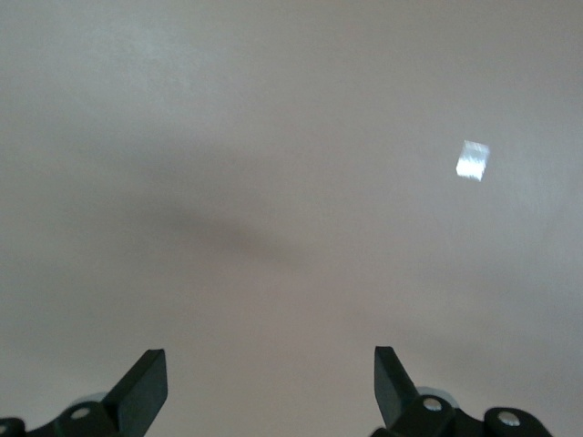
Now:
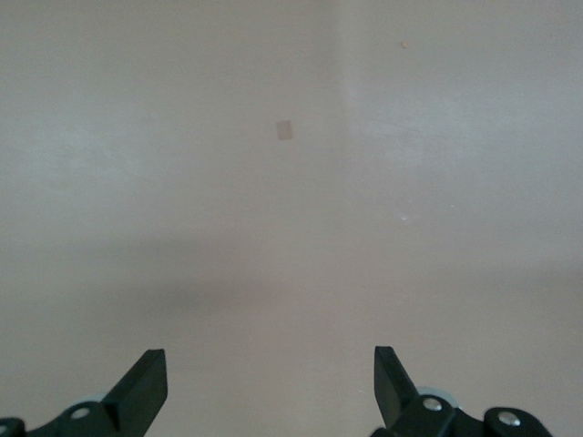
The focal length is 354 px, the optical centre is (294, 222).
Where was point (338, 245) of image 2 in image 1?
[468, 362]
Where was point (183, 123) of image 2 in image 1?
[321, 83]
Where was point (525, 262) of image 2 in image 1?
out of view
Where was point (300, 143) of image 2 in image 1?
[489, 192]
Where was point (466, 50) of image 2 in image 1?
out of view
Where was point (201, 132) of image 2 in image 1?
[343, 109]
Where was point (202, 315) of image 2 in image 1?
[226, 369]
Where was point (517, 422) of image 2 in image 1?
on the gripper
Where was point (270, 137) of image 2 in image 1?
[446, 163]
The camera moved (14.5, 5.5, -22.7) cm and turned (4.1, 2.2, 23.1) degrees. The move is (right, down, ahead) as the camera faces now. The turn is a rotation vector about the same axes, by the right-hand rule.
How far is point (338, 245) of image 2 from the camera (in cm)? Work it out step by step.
In image 1: (468, 362)
Lens distortion: small
Corrected for the turn = (468, 362) rotated by (-4.1, -2.2, -23.1) degrees = (501, 310)
Shift in x = 501 - 338 = 163 px
Pixels from centre = 501 - 294 = 207 px
Depth = (focal length * move right - pixels from centre * move ahead) / shift = (354 * 14.5 - 207 * (-22.7)) / 163 = (5133 - (-4698.9)) / 163 = 9831.9 / 163 = 60.3 cm
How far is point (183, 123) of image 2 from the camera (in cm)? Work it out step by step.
In image 1: (321, 83)
Lens distortion: small
Corrected for the turn = (321, 83) rotated by (-4.1, -2.2, -23.1) degrees = (257, 114)
Shift in x = 257 - 183 = 74 px
Pixels from centre = 257 - 294 = -37 px
Depth = (focal length * move right - pixels from centre * move ahead) / shift = (354 * 14.5 - (-37) * (-22.7)) / 74 = (5133 - 839.9) / 74 = 4293.1 / 74 = 58.0 cm
